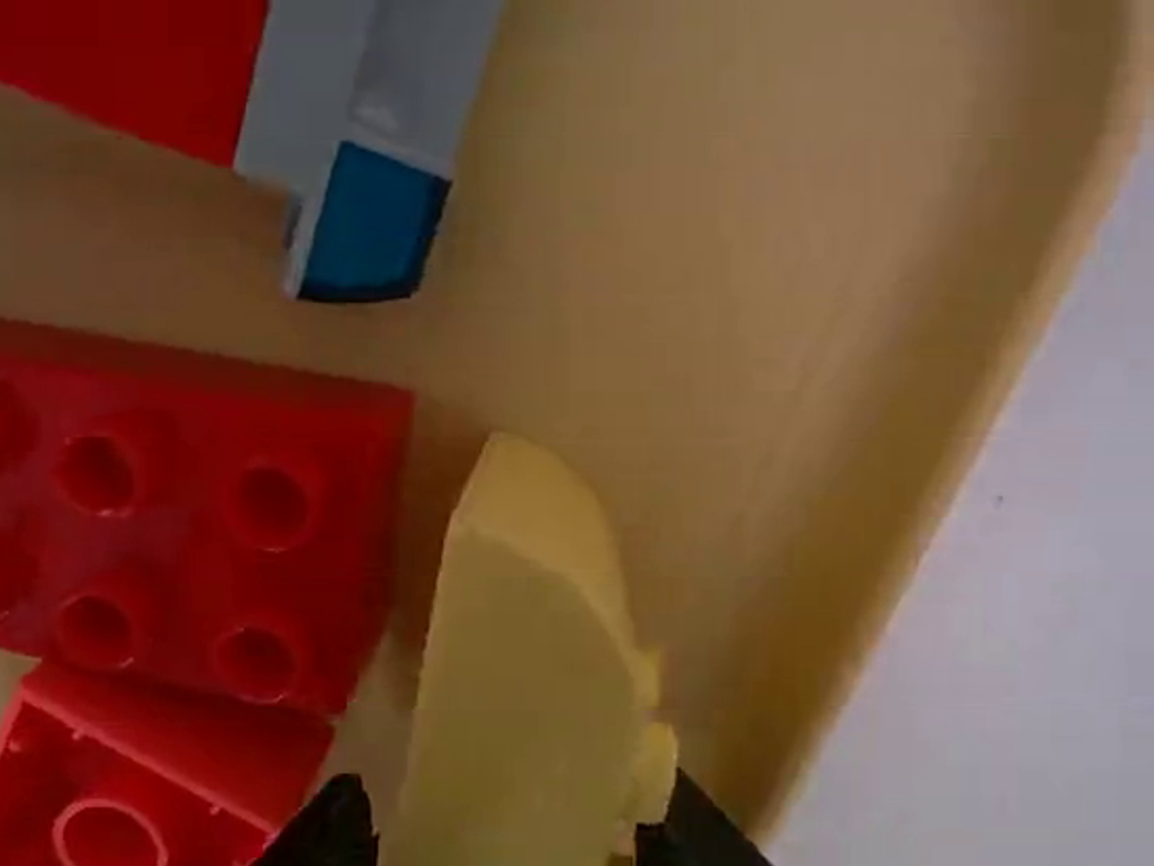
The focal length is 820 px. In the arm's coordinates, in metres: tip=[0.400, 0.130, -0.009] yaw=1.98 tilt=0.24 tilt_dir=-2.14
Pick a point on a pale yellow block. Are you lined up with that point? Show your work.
Pale yellow block: pixel (524, 715)
Spot straight below the gripper: (503, 810)
Gap right in the image ~ 0.005 m
Gap up in the image ~ 0.022 m
Image right, in the arm's axes = (cos(yaw), sin(yaw)) = (cos(1.98), sin(1.98)) = (-0.398, 0.917)
Image up, in the arm's axes = (-sin(yaw), cos(yaw)) = (-0.917, -0.398)
Move = gap right * image right + gap up * image up = 0.005 * (-0.398, 0.917) + 0.022 * (-0.917, -0.398) = (-0.022, -0.004) m
Goal = tip + move = (0.400, 0.130) + (-0.022, -0.004) = (0.378, 0.126) m
Distance to move = sqrt((-0.022)**2 + (-0.004)**2) = 0.022 m
Lined up (within 0.02 m)? 0.022 >= 0.02, so no
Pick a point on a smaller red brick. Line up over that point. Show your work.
Smaller red brick: pixel (127, 829)
Spot straight below the gripper: (503, 810)
Gap right in the image ~ -0.042 m
Gap up in the image ~ 0.000 m
Image right, in the arm's axes = (cos(yaw), sin(yaw)) = (cos(1.98), sin(1.98)) = (-0.398, 0.917)
Image up, in the arm's axes = (-sin(yaw), cos(yaw)) = (-0.917, -0.398)
Move = gap right * image right + gap up * image up = -0.042 * (-0.398, 0.917) + 0.000 * (-0.917, -0.398) = (0.017, -0.039) m
Goal = tip + move = (0.400, 0.130) + (0.017, -0.039) = (0.417, 0.091) m
Distance to move = sqrt(0.017**2 + (-0.039)**2) = 0.043 m
Lined up already (within 0.02 m)? 0.043 >= 0.02, so no
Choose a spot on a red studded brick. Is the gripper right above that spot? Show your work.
Red studded brick: pixel (106, 505)
Spot straight below the gripper: (503, 810)
Gap right in the image ~ -0.037 m
Gap up in the image ~ 0.039 m
Image right, in the arm's axes = (cos(yaw), sin(yaw)) = (cos(1.98), sin(1.98)) = (-0.398, 0.917)
Image up, in the arm's axes = (-sin(yaw), cos(yaw)) = (-0.917, -0.398)
Move = gap right * image right + gap up * image up = -0.037 * (-0.398, 0.917) + 0.039 * (-0.917, -0.398) = (-0.021, -0.049) m
Goal = tip + move = (0.400, 0.130) + (-0.021, -0.049) = (0.379, 0.081) m
Distance to move = sqrt((-0.021)**2 + (-0.049)**2) = 0.053 m
Lined up (within 0.02 m)? 0.053 >= 0.02, so no
